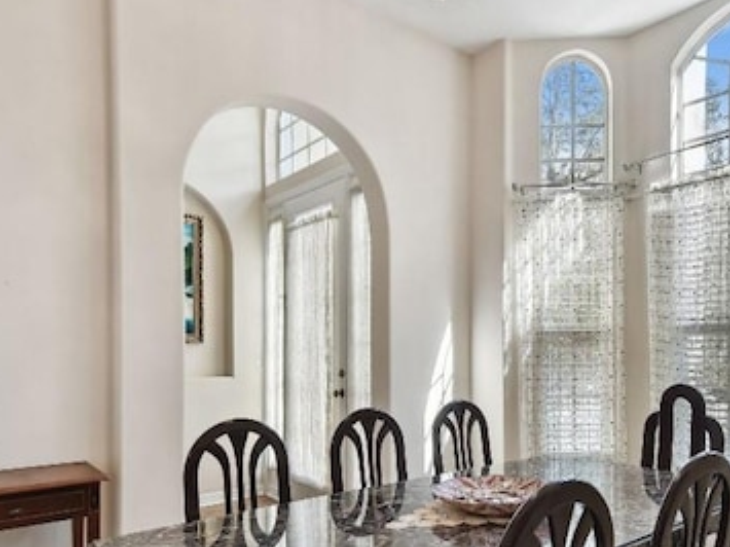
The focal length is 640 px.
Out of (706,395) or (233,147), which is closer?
(706,395)

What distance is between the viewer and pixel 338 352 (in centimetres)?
461

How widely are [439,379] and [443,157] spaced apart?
1412 millimetres

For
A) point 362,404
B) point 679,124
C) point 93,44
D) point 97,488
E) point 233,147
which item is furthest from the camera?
point 233,147

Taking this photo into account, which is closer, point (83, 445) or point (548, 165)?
point (83, 445)

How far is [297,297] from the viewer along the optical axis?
5114 mm

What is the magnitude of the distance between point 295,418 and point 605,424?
7.94ft

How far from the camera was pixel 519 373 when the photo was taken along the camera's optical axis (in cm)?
389

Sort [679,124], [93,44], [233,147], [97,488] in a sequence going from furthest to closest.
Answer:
1. [233,147]
2. [679,124]
3. [93,44]
4. [97,488]

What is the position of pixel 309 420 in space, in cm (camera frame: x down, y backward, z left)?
(113, -486, 40)

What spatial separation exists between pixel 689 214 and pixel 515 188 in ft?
3.51

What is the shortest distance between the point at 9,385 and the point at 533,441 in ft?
9.00

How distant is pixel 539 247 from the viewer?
3937 millimetres

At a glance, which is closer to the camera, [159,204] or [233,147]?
[159,204]

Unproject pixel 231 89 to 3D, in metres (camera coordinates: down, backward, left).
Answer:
(-0.87, -3.26, 0.62)

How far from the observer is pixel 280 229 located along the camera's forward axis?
5335 mm

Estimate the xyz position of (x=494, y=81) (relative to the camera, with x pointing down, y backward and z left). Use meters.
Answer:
(-1.22, -4.15, -0.85)

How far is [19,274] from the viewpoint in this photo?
9.07 ft

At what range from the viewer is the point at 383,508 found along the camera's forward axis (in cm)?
201

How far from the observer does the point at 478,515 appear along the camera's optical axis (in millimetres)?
1838

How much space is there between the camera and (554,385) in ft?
12.5

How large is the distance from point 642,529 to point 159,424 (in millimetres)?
2081

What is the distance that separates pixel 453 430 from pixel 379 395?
105cm
